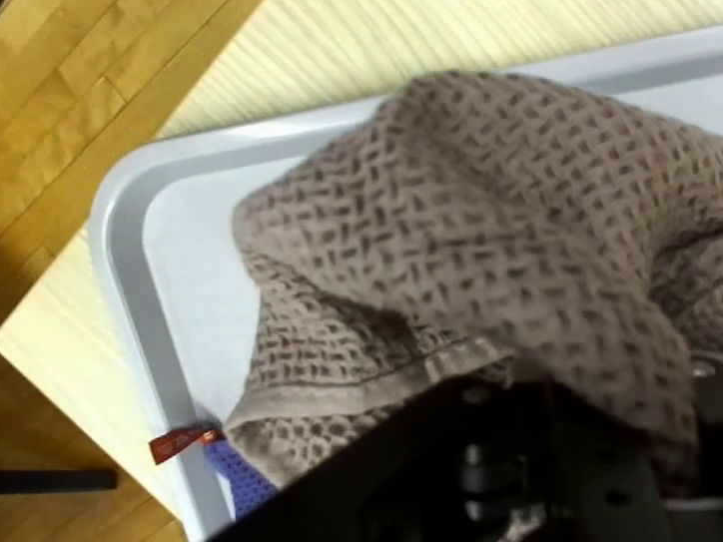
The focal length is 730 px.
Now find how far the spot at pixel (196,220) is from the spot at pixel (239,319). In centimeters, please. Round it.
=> around 6 cm
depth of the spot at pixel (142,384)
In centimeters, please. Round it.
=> around 40 cm
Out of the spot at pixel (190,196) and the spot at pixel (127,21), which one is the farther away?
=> the spot at pixel (127,21)
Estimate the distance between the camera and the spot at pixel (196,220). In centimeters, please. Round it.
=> around 38 cm
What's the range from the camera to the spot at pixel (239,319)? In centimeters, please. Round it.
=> around 39 cm
